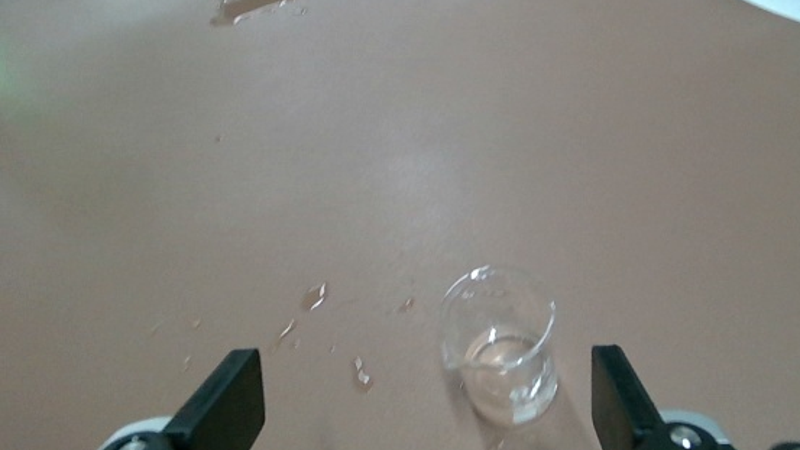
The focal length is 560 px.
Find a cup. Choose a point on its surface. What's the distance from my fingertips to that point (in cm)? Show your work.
Where the fingertips would meet: at (429, 353), depth ≈ 16.4 cm
Cup: at (496, 313), depth ≈ 30.7 cm
Forward = object depth − fingertip depth = 30.7 − 16.4 = 14.3 cm
Right of the fingertips ≈ 2.8 cm
Down from the fingertips ≈ 3.0 cm
Straight-line distance = √(forward² + right² + down²) = √(14.3² + 2.8² + 3.0²) = 14.9 cm
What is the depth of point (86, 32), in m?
0.748
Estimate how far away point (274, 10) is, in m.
0.680
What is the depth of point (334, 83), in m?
0.525
